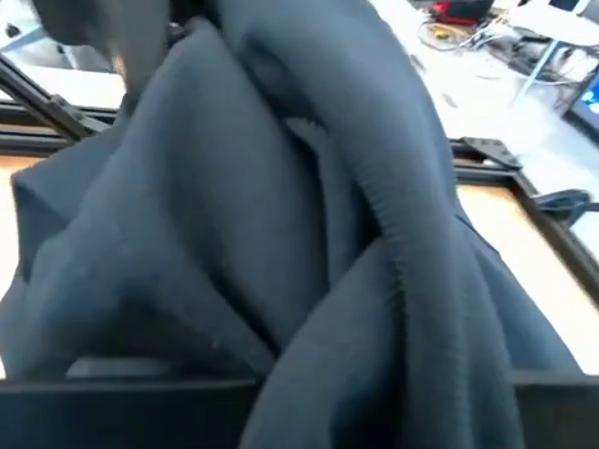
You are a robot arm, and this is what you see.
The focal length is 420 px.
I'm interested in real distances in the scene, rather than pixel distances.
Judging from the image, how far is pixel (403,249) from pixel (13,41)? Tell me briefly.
Close to 2587 mm.
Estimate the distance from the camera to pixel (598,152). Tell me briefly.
2567 mm or so.
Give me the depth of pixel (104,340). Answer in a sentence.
That's 77 mm.
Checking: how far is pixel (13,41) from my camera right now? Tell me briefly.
Maybe 1990 mm.
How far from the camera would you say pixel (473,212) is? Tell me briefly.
Maybe 491 mm.
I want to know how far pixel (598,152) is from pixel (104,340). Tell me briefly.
Estimated: 3086 mm.
